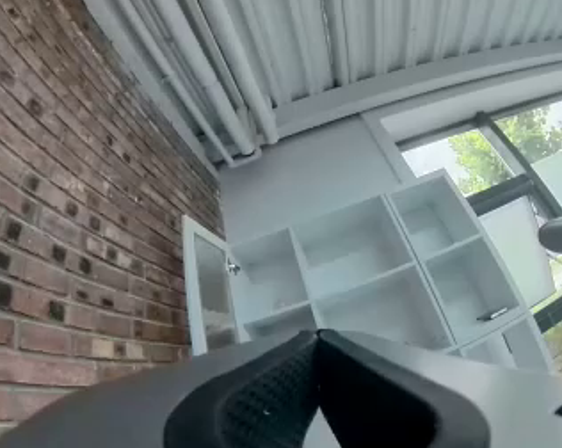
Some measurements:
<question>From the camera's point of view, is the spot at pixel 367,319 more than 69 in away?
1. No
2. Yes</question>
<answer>1</answer>
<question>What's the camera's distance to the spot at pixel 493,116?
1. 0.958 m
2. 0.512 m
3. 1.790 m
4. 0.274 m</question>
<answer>3</answer>
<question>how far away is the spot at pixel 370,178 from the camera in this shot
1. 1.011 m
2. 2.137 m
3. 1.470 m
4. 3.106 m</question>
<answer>3</answer>
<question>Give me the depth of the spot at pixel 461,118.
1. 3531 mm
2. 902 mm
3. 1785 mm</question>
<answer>3</answer>
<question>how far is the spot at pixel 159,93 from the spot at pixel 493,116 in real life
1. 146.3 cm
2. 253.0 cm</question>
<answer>2</answer>
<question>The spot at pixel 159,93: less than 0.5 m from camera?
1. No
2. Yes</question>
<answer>1</answer>
